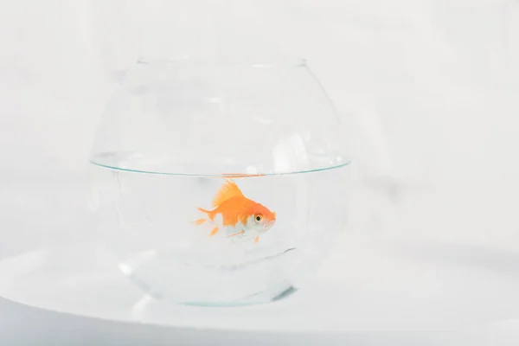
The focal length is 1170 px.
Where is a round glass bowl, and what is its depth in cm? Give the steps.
Position in the image: (220, 179)
Endpoints: (92, 179), (347, 179)
Size in the image = 347 - 92 = 255 px
Actual size ≈ 24.4 cm
Distance from the camera = focal length · actual size / size in the image = 1170 · 24.4 / 255 = 112.0 cm
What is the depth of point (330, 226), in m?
1.131
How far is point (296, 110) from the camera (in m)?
1.132
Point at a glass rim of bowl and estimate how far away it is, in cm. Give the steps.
Position in the image: (223, 62)
Endpoints: (137, 60), (306, 64)
Size in the image = √((306 - 137)² + (64 - 60)²) = 169 px
Actual size ≈ 16.6 cm
Distance from the camera = focal length · actual size / size in the image = 1170 · 16.6 / 169 = 114.9 cm
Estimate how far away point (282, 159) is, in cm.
110.0
